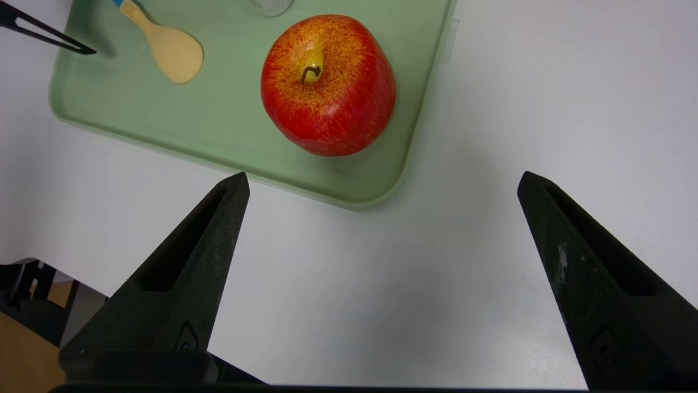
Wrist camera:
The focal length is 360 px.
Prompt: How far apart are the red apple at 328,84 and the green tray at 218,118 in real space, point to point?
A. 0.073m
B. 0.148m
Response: B

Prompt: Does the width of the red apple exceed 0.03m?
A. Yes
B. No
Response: A

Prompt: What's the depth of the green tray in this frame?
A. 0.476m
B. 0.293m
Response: B

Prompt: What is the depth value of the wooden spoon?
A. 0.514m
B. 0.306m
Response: B

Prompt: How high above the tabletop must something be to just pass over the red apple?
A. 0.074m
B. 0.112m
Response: A

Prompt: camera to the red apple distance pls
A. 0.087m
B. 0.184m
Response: B

